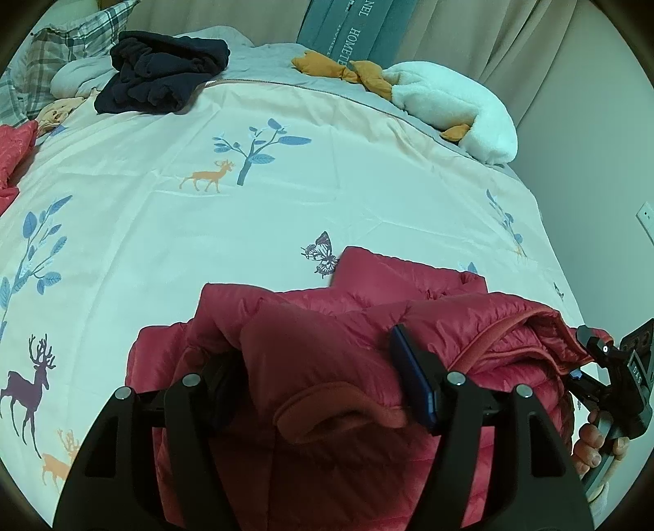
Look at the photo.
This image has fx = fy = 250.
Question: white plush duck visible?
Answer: Yes.

